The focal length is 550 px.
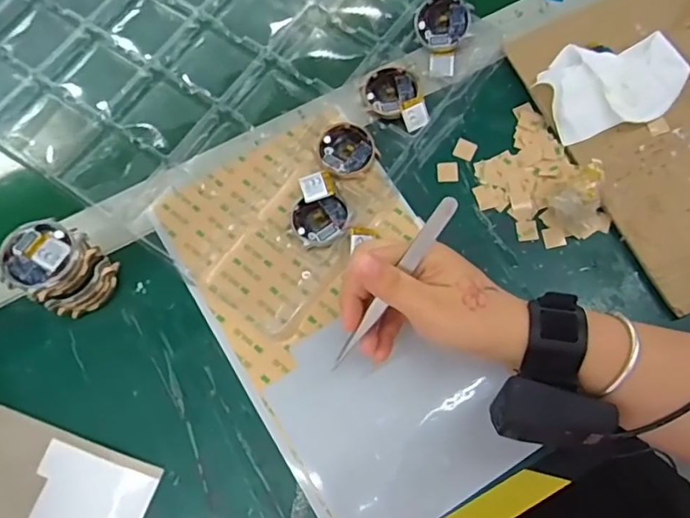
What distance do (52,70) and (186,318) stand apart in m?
0.244

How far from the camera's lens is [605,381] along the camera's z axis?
0.323 meters

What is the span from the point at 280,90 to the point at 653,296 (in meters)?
0.328

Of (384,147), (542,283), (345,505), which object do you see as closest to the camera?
(345,505)

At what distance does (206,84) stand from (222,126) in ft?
0.194

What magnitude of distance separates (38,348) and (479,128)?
14.35 inches

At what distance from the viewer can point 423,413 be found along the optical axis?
372mm

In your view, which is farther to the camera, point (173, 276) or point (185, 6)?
point (185, 6)

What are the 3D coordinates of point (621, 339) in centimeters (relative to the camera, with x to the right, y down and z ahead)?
(17.0, 4.9, 32.4)

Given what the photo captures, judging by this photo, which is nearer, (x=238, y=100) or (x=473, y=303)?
(x=473, y=303)

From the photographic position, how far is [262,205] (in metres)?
0.425

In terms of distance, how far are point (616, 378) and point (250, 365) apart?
24.0cm

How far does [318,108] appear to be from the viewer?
1.470ft

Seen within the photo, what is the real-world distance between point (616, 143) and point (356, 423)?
28.3 cm

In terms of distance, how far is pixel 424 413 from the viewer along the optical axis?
0.372m

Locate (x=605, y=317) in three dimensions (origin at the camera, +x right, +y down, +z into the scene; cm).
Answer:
(16.8, 3.7, 34.1)

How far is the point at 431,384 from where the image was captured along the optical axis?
0.376 metres

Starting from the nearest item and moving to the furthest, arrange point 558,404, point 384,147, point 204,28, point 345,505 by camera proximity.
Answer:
point 558,404 < point 345,505 < point 384,147 < point 204,28

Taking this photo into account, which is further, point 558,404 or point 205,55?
point 205,55

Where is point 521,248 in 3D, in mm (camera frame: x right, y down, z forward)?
(131, -7, 401)

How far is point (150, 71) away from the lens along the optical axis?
18.49 inches

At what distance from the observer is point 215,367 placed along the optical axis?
0.392m

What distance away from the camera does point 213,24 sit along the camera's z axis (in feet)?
1.558
